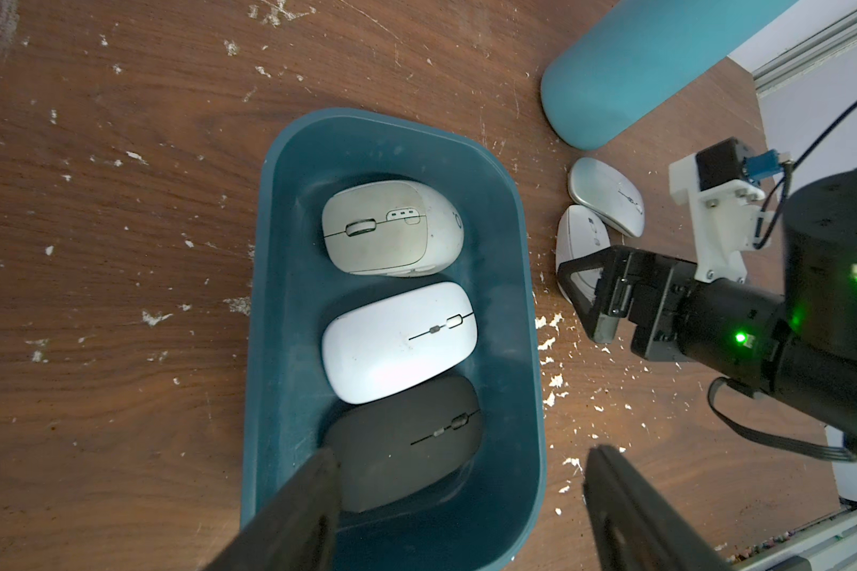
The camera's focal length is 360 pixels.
Query: Suppose the image is mirrored top-to-bottom; is the black mouse located at (x=408, y=437) then positioned lower in it than the white mouse located at (x=401, y=339)?
Options: no | yes
Result: no
Query: Which has less clearance from the photo's top edge, the white mouse located at (x=401, y=339) or the black mouse located at (x=408, y=437)?
Options: the white mouse | the black mouse
Result: the white mouse
